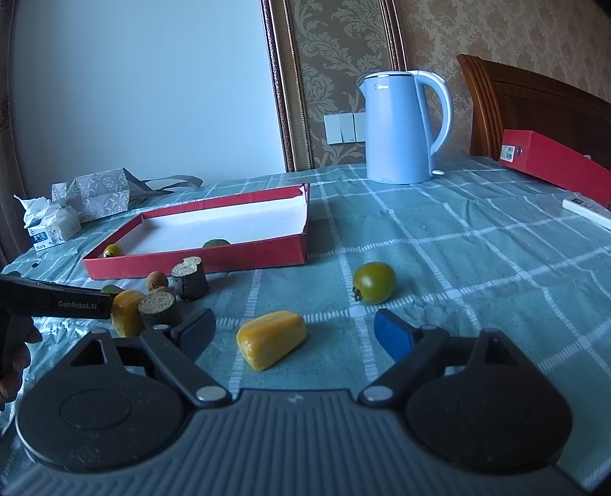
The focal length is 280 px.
- more distant of the surface at 99,153 / the surface at 498,183: The surface at 99,153
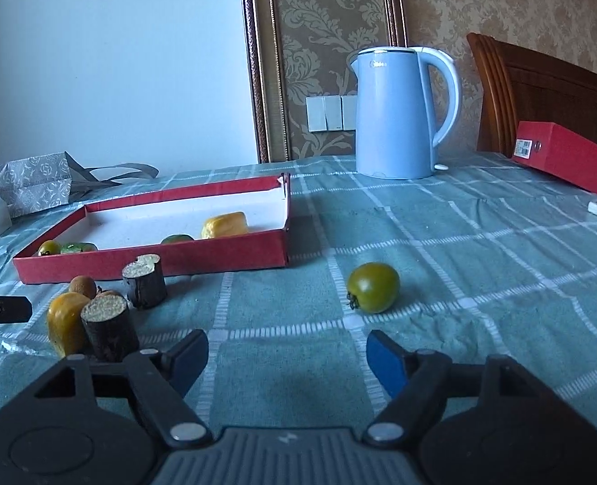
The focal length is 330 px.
- more distant of the surface at 397,90 / the surface at 497,127: The surface at 497,127
